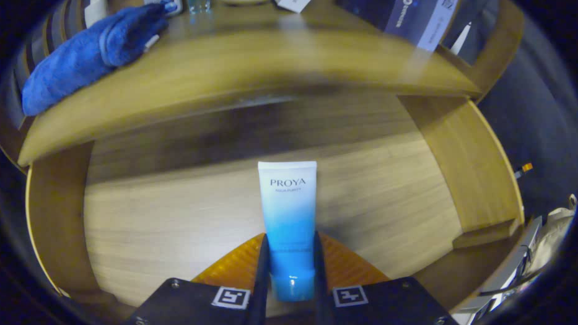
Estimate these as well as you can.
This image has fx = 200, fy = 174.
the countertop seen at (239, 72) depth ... 11.4cm
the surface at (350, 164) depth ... 21.6cm
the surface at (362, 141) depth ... 23.2cm
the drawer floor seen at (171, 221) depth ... 17.1cm
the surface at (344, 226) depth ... 18.4cm
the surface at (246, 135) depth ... 22.1cm
